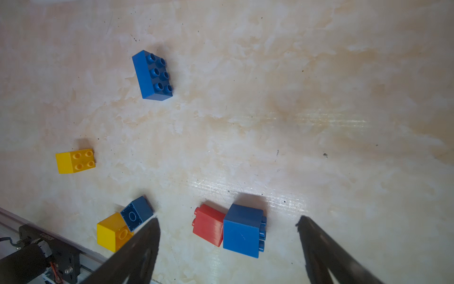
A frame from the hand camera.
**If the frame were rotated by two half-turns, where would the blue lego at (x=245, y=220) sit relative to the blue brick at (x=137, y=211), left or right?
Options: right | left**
right

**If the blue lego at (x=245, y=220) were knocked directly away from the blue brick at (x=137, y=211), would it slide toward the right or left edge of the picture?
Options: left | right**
right

